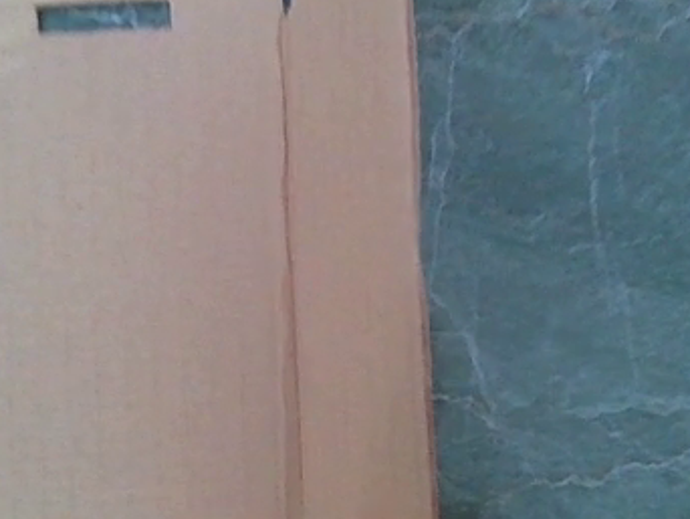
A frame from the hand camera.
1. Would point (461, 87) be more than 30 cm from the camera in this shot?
no
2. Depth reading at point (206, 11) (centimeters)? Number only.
12.4
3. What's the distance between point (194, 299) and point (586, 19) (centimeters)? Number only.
7.5
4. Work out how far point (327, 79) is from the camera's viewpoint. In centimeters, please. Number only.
10.8
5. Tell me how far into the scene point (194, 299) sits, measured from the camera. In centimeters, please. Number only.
11.5
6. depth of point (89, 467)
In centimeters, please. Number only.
11.0
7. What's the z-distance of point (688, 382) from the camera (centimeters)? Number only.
11.8
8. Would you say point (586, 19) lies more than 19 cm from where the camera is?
no
